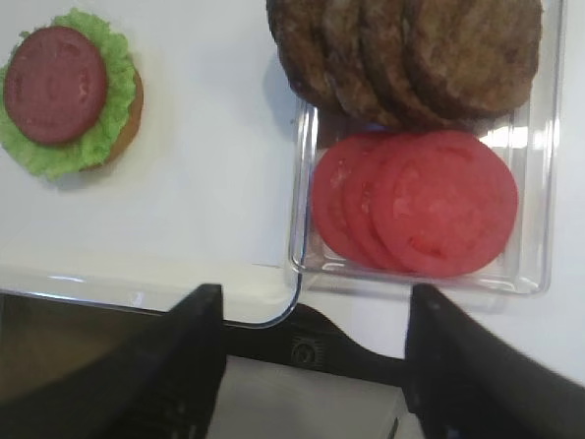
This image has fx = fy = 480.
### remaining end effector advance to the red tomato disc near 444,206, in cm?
approx. 15.0 cm

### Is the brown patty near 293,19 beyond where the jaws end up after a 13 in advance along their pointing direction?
no

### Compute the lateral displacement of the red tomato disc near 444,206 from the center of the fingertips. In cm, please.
7.2 cm right

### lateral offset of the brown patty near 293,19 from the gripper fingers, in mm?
11 mm left

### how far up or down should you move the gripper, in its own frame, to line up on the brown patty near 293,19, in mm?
80 mm up

